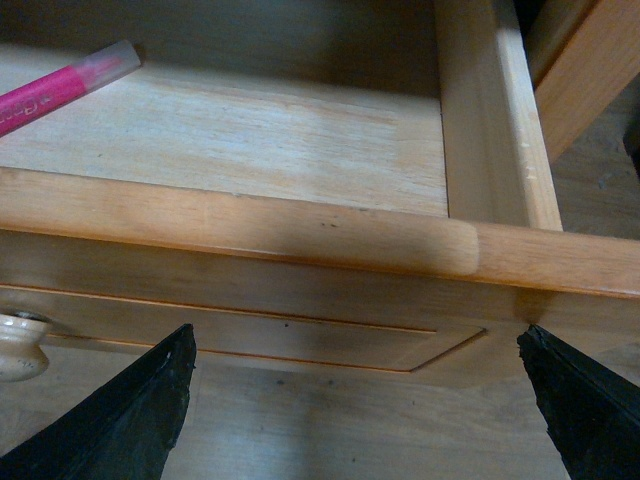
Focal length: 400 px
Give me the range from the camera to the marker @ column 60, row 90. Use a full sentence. The scene depth at the marker @ column 60, row 90 is 21.8 centimeters.
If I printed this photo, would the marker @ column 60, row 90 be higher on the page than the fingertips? Yes.
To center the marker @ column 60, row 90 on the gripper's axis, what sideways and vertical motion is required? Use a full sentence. Getting the TCP in line with the marker @ column 60, row 90 takes 15.2 centimeters to the left and 3.5 centimeters up.
